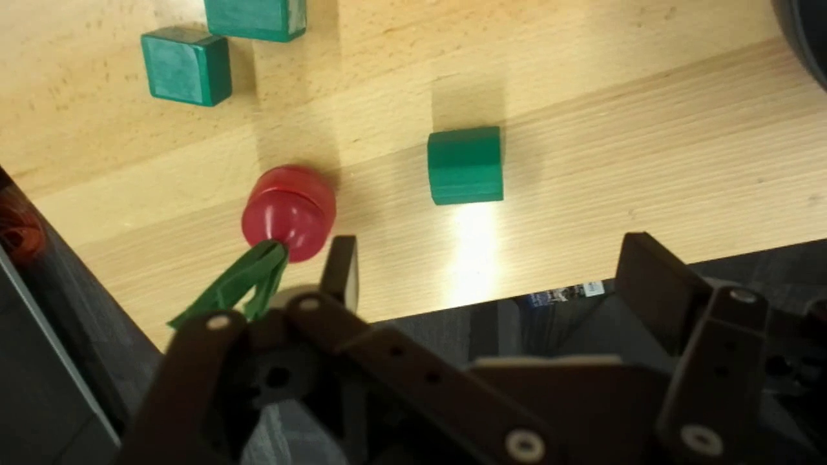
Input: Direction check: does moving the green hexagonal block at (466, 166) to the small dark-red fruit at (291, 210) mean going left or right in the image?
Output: left
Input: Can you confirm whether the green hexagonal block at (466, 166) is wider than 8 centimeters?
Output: Nope
